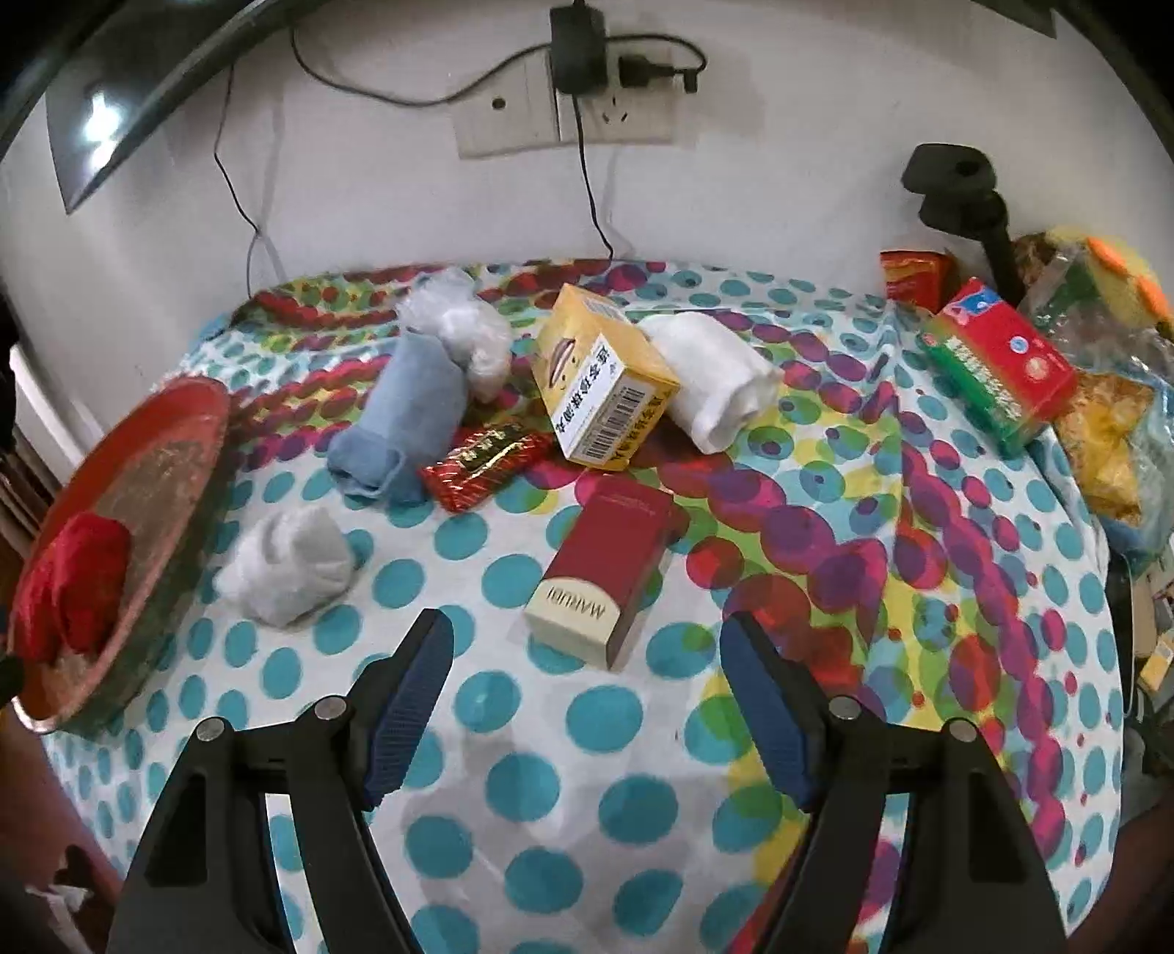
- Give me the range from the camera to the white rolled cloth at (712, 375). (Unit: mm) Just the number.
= 184
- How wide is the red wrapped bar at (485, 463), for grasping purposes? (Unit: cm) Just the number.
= 2.8
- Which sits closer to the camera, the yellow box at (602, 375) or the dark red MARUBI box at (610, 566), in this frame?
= dark red MARUBI box
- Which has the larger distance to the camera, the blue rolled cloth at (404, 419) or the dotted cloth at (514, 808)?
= blue rolled cloth
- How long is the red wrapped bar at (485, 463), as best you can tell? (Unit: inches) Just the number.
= 2.2
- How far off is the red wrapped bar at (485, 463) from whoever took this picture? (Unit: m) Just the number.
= 0.195
